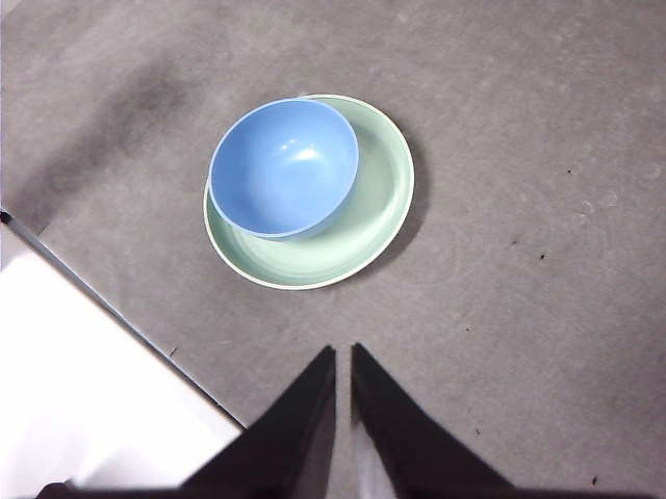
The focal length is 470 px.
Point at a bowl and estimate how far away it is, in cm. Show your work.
Location: (285, 165)
Edge pixels: (210, 169), (357, 169)
Size in the image = 357 - 210 = 147 px
Actual size ≈ 13.3 cm
Distance from the camera = focal length × actual size / size in the image = 470 × 13.3 / 147 = 42.5 cm
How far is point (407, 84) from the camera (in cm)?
48.2
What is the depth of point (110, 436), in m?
0.413
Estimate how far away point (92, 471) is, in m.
0.406
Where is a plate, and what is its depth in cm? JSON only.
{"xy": [365, 224], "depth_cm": 42.5}
